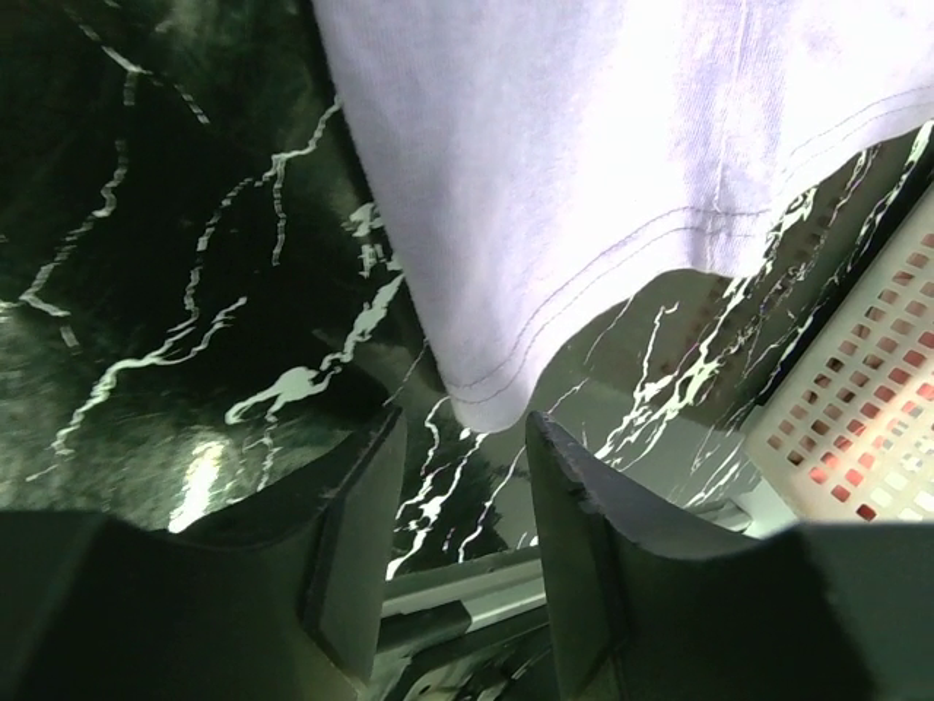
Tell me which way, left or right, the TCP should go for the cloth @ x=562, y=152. right
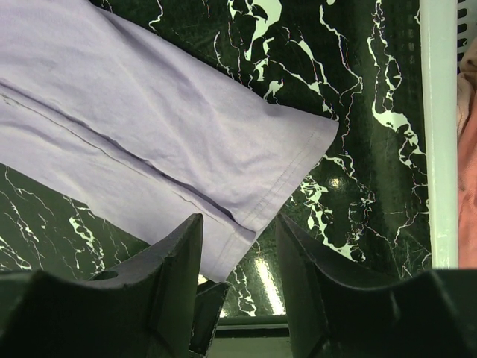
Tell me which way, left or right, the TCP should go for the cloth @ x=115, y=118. left
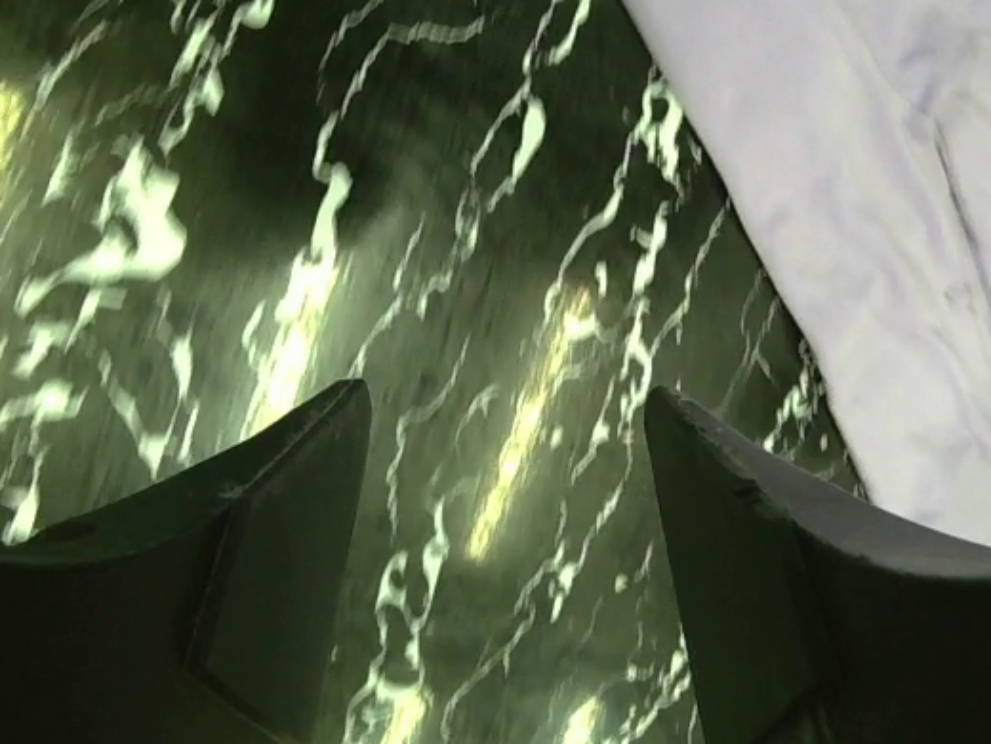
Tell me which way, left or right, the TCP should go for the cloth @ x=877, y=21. right
